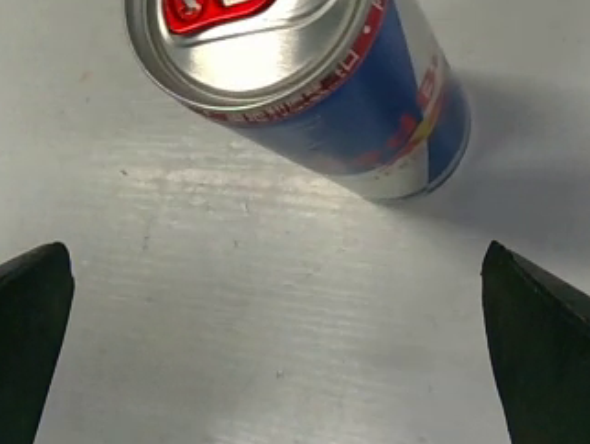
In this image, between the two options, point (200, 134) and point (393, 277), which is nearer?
point (393, 277)

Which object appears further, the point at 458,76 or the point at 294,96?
the point at 458,76

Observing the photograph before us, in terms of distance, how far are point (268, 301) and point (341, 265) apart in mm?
31

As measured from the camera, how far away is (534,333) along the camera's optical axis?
11.6cm

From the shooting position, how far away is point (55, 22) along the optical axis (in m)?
0.313

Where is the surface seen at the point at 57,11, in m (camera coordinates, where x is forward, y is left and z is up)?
(0.313, 0.105, 0.093)

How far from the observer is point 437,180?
23.8 cm

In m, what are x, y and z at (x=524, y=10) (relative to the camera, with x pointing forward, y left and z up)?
(0.243, -0.079, 0.073)

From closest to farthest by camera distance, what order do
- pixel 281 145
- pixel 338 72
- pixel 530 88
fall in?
pixel 338 72 → pixel 281 145 → pixel 530 88

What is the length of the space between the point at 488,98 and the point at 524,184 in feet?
0.106

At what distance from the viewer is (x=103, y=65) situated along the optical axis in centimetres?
30.2

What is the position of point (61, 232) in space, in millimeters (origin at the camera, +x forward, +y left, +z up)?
(301, 97, -4)

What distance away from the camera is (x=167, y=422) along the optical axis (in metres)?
0.275

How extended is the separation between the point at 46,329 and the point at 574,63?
18.5 cm

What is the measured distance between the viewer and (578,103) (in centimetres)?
23.4

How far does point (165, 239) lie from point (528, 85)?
146 millimetres

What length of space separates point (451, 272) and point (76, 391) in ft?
0.510

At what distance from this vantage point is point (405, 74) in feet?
0.501

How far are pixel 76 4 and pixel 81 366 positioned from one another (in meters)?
0.154

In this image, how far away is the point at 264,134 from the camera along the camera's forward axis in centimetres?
14.5

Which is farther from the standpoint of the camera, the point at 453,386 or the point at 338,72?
the point at 453,386

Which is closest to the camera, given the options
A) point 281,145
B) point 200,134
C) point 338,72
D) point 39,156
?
point 338,72

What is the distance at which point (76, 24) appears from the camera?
0.309 m
